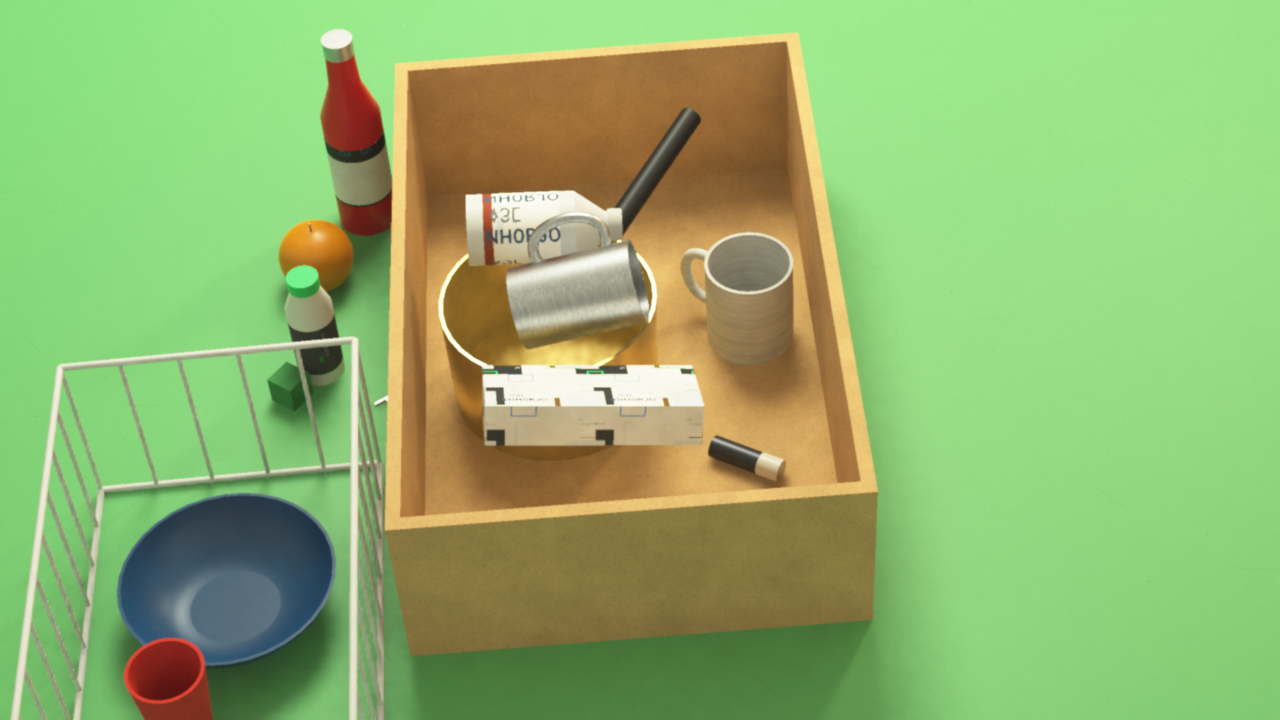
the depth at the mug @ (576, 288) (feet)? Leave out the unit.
6.7
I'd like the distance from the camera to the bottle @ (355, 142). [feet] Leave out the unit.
7.4
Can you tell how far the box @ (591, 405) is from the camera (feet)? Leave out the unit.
6.4
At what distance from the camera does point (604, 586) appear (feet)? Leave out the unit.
6.3
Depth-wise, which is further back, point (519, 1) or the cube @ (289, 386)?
point (519, 1)
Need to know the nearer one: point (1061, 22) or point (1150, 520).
point (1150, 520)
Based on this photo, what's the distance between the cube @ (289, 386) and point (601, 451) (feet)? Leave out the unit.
1.0
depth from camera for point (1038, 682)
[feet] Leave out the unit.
6.3
